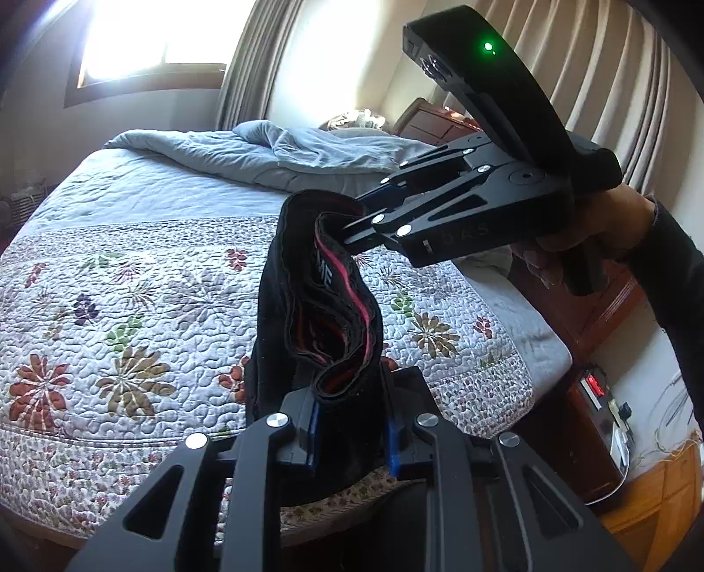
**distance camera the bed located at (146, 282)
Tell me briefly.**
Roughly 456 mm.

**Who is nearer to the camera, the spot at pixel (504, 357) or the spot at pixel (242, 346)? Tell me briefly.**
Looks like the spot at pixel (242, 346).

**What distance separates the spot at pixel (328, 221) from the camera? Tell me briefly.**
It's roughly 156 mm from the lens.

